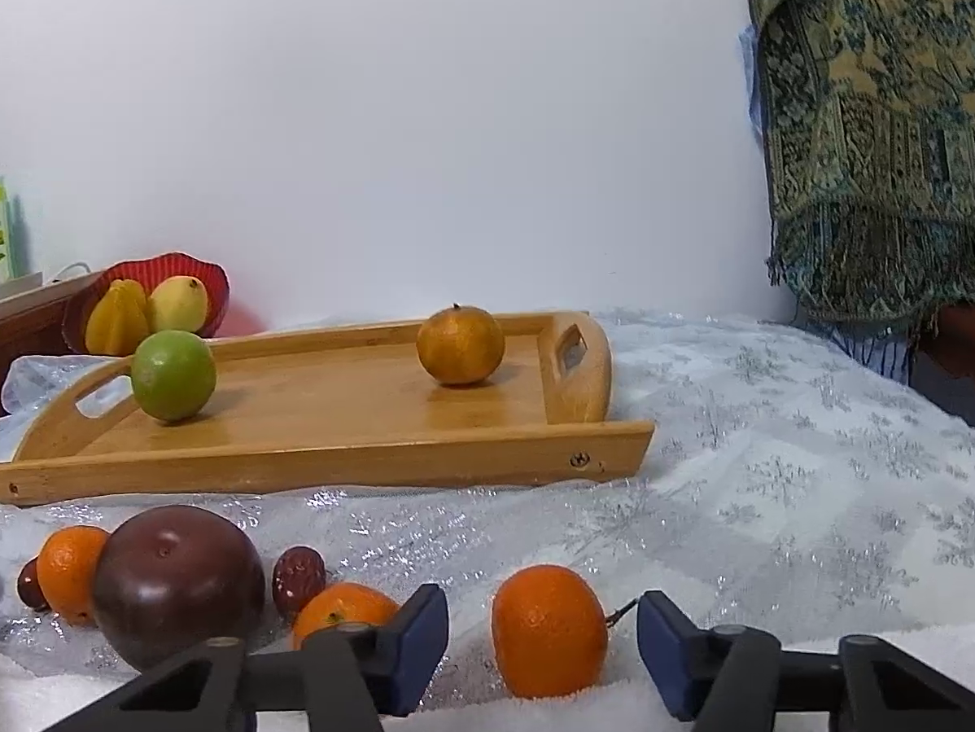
If the photo were cut along a vertical line running between the small orange fruit at (548,618) and the tangerine at (344,600), which piece would hold the small orange fruit at (548,618), the right or left one?
Answer: Right.
Would the wooden tray at (340,405) be on the left or right hand side of a person looking over the camera's shoulder?
Answer: Left.
